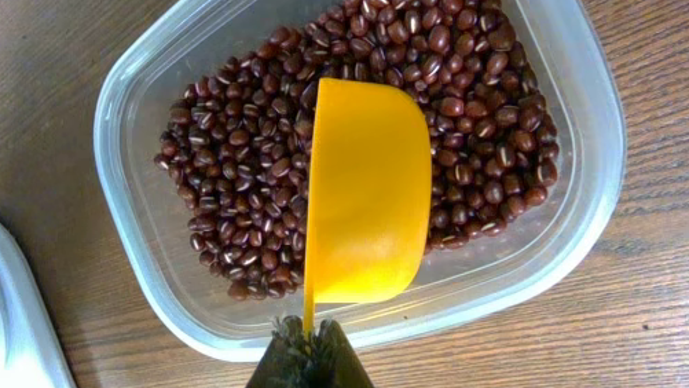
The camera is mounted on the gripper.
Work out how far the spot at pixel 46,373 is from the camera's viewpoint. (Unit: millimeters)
300 mm

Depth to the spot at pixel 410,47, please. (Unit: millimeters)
147 mm

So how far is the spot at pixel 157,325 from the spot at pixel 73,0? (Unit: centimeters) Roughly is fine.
21 cm

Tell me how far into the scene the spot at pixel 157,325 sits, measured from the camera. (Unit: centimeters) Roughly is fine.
27 cm

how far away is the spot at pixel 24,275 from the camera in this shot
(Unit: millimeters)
306 mm

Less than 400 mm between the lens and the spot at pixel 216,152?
yes

